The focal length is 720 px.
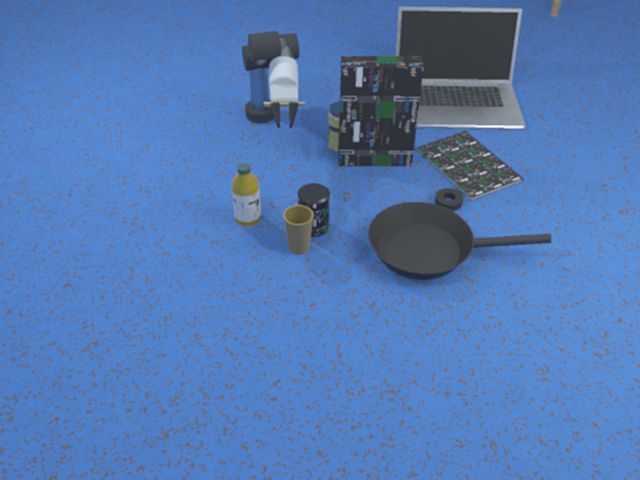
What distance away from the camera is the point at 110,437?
4.240 ft

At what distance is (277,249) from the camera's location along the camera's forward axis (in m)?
1.65

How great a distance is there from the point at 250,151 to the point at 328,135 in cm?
21.4

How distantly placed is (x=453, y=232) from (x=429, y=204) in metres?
0.09

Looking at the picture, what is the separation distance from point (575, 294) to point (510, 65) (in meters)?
0.88

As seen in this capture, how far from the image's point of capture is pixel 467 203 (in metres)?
1.78

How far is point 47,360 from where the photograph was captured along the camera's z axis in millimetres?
1417

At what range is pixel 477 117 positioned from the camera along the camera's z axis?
204.0 centimetres

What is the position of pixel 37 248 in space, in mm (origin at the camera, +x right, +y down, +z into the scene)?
(-650, 20, 1651)

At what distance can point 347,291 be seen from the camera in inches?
61.38

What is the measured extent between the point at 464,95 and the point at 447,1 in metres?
0.67

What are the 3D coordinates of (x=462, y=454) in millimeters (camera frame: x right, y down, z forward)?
(252, 380, 1272)

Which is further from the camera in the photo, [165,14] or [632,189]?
[165,14]

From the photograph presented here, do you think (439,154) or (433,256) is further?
(439,154)

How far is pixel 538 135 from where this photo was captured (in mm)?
1998

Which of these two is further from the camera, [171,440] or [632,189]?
[632,189]

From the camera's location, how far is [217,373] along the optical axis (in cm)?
139.7
